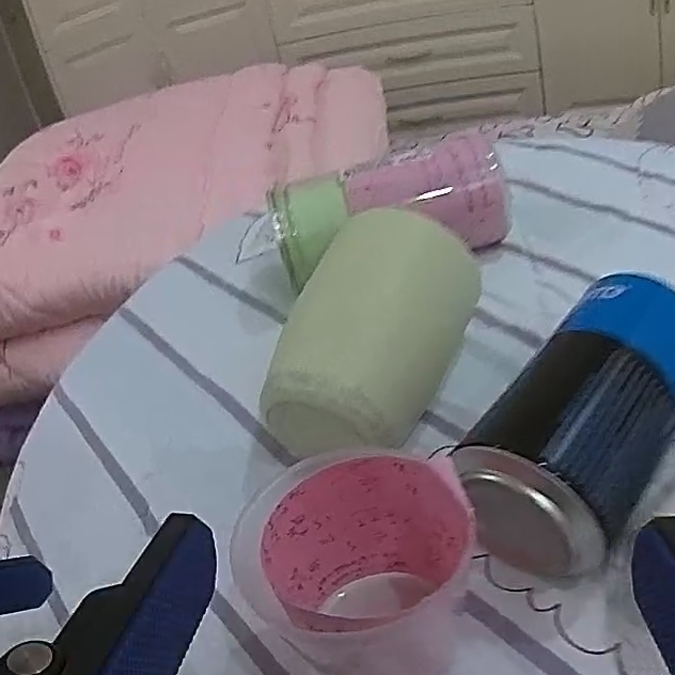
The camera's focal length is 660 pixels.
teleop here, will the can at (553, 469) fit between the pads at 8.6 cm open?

yes

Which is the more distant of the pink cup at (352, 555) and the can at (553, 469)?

Of the pink cup at (352, 555) and the can at (553, 469), the one sitting further away is the pink cup.

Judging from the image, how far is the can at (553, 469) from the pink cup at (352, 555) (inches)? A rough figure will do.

As the crow flies, the can at (553, 469) to the pink cup at (352, 555) is 3 in.

